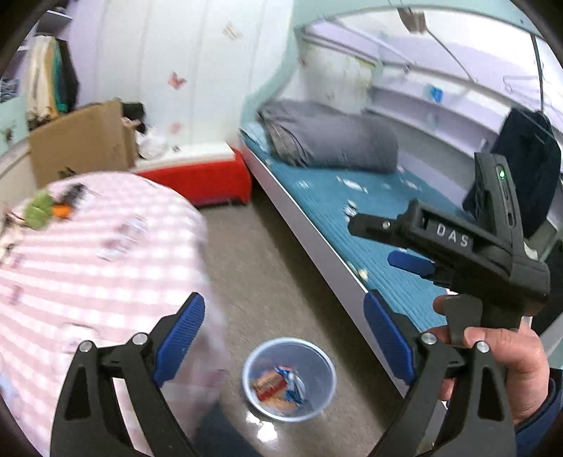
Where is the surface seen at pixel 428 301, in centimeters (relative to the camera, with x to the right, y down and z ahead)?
(42.4, 19.3, 50.7)

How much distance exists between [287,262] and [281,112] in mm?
927

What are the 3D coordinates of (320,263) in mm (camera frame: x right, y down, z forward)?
(133, 102, 758)

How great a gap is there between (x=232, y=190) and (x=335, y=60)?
1.369 metres

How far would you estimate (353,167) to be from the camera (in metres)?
1.196

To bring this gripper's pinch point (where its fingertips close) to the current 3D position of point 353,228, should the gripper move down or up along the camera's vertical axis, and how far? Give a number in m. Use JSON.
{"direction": "up", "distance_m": 0.040}

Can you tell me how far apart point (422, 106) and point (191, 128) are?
1.719 meters

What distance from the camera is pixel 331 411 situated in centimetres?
58.5

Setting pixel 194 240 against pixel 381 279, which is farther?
pixel 381 279

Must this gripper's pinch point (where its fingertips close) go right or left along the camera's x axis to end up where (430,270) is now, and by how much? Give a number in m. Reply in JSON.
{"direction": "right", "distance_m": 0.153}

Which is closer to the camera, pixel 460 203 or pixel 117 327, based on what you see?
pixel 117 327

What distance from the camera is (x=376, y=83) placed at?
149.4cm

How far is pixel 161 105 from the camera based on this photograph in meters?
1.098

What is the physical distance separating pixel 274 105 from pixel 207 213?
87.7 cm

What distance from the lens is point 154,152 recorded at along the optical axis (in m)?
1.102

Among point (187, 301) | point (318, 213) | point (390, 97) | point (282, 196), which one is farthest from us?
point (390, 97)

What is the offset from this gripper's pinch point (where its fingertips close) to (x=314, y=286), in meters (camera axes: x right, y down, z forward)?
(0.154, 0.220, 0.917)

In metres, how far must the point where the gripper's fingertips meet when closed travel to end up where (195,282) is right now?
0.076

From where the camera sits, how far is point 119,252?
16.2cm

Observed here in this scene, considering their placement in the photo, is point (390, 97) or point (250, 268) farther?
point (390, 97)

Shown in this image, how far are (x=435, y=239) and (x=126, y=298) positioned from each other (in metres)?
0.209

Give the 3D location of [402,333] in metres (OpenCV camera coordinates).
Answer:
(0.047, 0.039, 0.071)

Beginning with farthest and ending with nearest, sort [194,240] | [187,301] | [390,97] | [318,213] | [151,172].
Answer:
[390,97]
[151,172]
[318,213]
[194,240]
[187,301]

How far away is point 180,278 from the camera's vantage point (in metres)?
0.156

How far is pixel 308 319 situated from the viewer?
90.2 centimetres

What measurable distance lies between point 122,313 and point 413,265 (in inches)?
10.75

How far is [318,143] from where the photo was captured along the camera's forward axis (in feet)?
3.413
